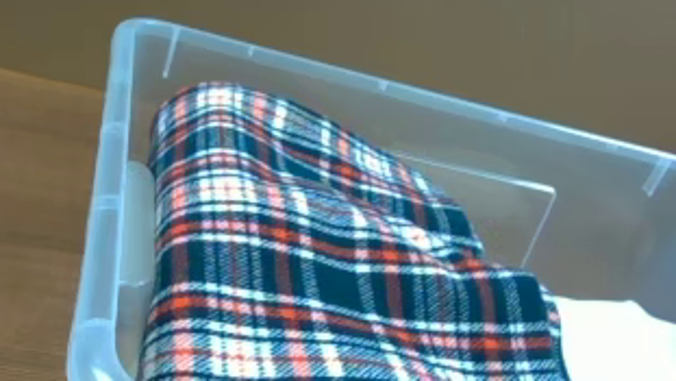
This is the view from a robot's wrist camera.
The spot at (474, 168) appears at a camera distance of 18 inches.
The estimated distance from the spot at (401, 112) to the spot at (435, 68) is 10 inches.
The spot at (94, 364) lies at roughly 6 inches from the camera.
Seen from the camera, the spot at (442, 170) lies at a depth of 17 inches.
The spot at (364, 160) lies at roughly 14 inches from the camera.
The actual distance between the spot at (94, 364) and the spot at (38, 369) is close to 7 inches.
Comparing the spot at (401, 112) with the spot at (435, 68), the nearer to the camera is the spot at (401, 112).
